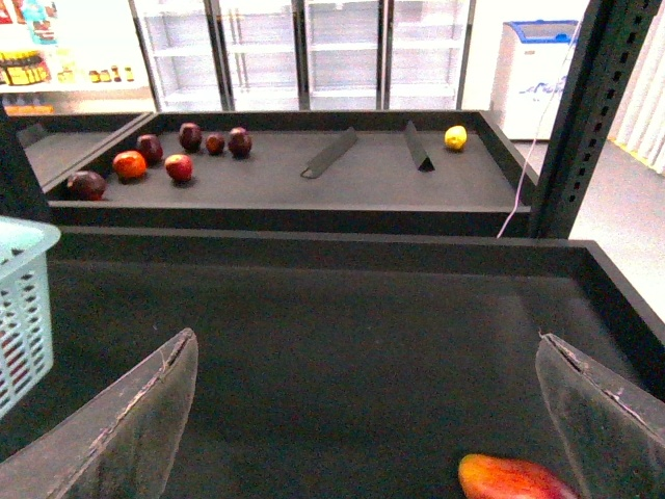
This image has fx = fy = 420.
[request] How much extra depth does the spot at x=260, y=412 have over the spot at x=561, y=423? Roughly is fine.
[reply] approximately 47 cm
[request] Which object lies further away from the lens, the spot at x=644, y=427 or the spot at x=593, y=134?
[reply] the spot at x=593, y=134
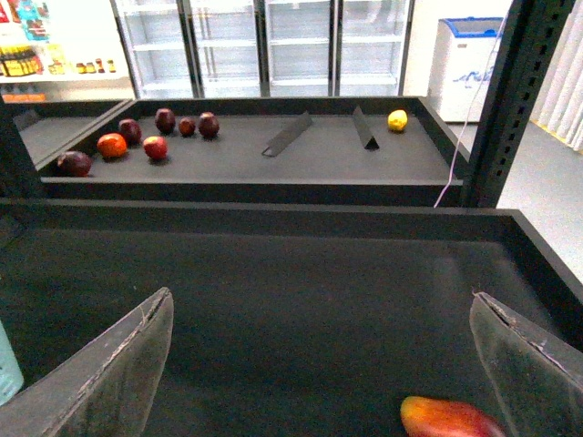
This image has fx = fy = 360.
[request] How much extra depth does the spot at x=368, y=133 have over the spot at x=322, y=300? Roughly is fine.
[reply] approximately 57 cm
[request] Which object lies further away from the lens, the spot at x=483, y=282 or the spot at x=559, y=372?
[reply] the spot at x=483, y=282
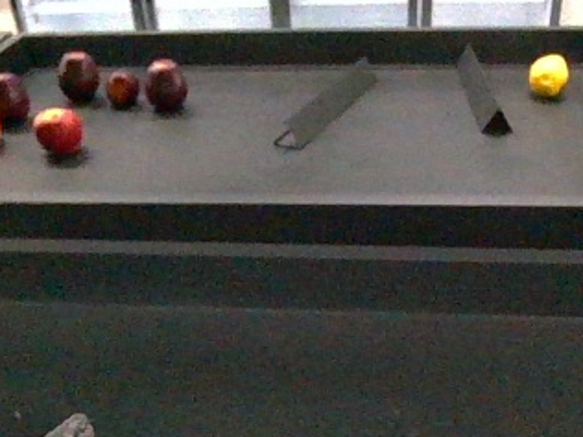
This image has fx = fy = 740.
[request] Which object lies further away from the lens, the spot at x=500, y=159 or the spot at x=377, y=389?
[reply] the spot at x=500, y=159
